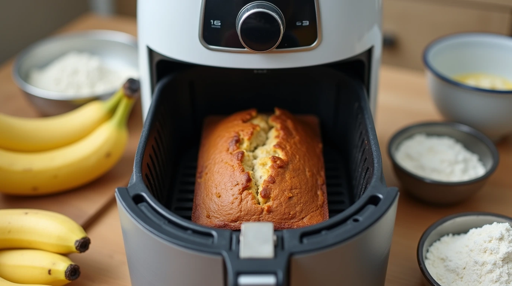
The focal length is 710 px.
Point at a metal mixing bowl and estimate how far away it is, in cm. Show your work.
Pixel: (62, 45)
Endpoints: (18, 86), (136, 39)
Apparent span = sqrt((136 - 18)^2 + (86 - 39)^2) = 127 px
Physical span ≈ 16.0 cm
Depth = focal length * physical span / apparent span = 710 * 16.0 / 127 = 89.4 cm
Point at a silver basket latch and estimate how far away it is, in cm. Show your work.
Pixel: (257, 240)
Endpoints: (252, 257), (262, 222)
Apparent span = sqrt((262 - 252)^2 + (257 - 222)^2) = 36 px
Physical span ≈ 2.6 cm
Depth = focal length * physical span / apparent span = 710 * 2.6 / 36 = 51.3 cm
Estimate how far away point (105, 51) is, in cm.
91.5
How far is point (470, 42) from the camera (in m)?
0.831
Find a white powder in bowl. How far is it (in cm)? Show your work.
Pixel: (79, 76)
Endpoints: (29, 75), (137, 76)
Apparent span = sqrt((137 - 29)^2 + (76 - 75)^2) = 108 px
Physical span ≈ 13.0 cm
Depth = focal length * physical span / apparent span = 710 * 13.0 / 108 = 85.5 cm
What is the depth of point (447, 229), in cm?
64.1
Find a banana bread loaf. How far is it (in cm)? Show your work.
Pixel: (261, 171)
Endpoints: (196, 179), (323, 164)
Apparent span = sqrt((323 - 196)^2 + (179 - 164)^2) = 128 px
Physical span ≈ 11.3 cm
Depth = focal length * physical span / apparent span = 710 * 11.3 / 128 = 62.7 cm
